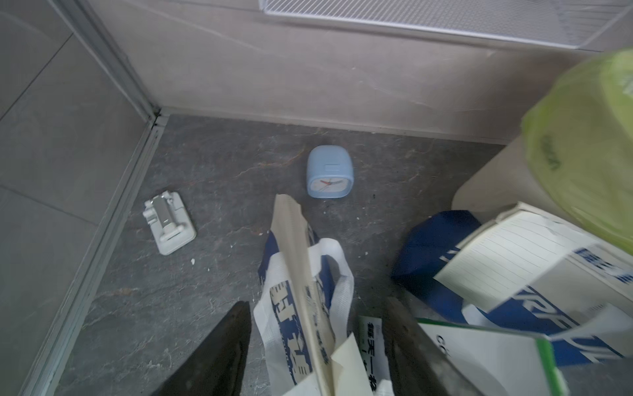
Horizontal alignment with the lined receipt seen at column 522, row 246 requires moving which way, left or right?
Right, that's it.
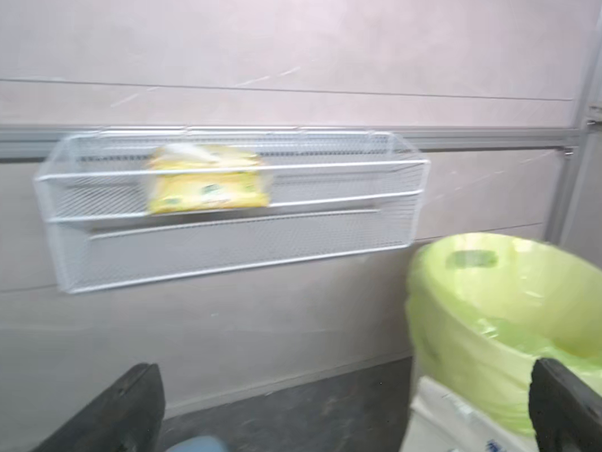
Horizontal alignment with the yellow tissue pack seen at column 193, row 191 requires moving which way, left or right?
Left, that's it.
